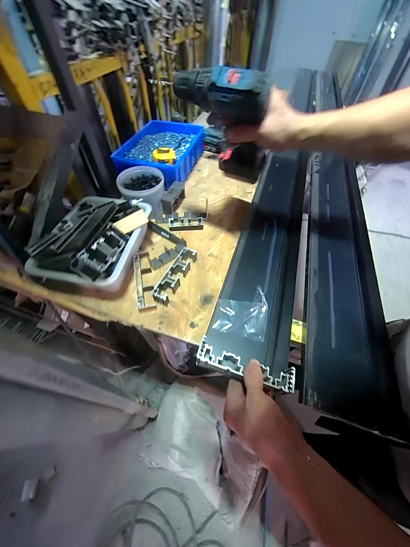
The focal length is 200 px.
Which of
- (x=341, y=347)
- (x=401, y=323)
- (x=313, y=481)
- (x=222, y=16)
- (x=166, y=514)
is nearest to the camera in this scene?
(x=313, y=481)

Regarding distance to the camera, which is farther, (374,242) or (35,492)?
(374,242)

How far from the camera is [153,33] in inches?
32.24

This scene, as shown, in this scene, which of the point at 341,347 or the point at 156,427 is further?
the point at 156,427

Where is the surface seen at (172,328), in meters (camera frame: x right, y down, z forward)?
(-0.062, 0.104, 0.387)

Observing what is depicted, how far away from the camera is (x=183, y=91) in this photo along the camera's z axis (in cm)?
32.5

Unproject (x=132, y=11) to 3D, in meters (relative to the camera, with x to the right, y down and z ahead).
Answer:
(-0.228, -0.818, 0.638)

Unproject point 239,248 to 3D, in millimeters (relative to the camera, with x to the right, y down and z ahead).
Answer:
(85, -61, 502)

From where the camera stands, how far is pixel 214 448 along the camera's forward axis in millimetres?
800

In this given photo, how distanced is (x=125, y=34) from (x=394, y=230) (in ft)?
8.682

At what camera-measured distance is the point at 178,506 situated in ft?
3.007

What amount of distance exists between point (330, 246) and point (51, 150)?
66.2cm

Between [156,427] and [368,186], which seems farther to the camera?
[368,186]

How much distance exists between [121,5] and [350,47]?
1745 mm

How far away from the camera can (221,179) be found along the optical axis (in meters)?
0.682

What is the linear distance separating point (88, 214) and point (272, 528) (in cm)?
143.5

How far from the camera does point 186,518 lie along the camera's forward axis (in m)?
0.895

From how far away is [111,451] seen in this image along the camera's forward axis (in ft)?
3.217

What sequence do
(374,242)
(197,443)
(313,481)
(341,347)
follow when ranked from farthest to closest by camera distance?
1. (374,242)
2. (197,443)
3. (341,347)
4. (313,481)

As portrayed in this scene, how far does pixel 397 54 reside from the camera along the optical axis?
4.720ft

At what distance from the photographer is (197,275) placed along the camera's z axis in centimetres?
46.2

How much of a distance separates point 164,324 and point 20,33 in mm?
721

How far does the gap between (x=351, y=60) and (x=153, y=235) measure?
2109 millimetres
